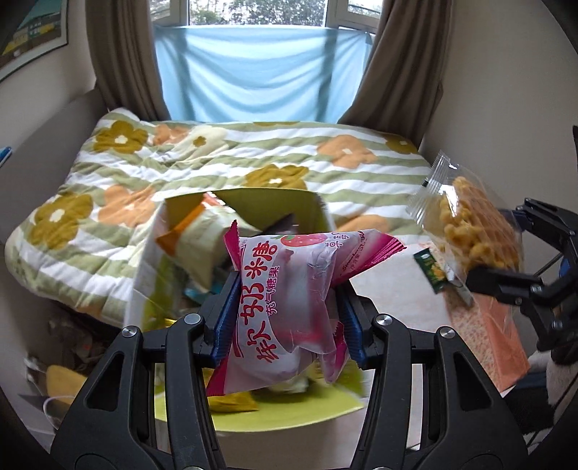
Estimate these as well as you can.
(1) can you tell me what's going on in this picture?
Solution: a black gripper holds a shiny pink bag over an open bin of packages on a white table, with another robot arm holding a clear bag on the right and a flowery bed behind.
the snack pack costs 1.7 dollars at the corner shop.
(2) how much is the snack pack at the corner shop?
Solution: 1.7 dollars
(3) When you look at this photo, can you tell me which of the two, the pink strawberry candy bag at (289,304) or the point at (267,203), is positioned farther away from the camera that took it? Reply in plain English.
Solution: Of the pink strawberry candy bag at (289,304) and the point at (267,203), the one sitting further away is the point at (267,203).
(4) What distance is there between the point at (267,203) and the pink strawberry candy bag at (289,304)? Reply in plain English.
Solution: Taking depth into account, the point at (267,203) and the pink strawberry candy bag at (289,304) are 27.8 centimeters apart.
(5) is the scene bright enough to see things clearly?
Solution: yes, it's well lit
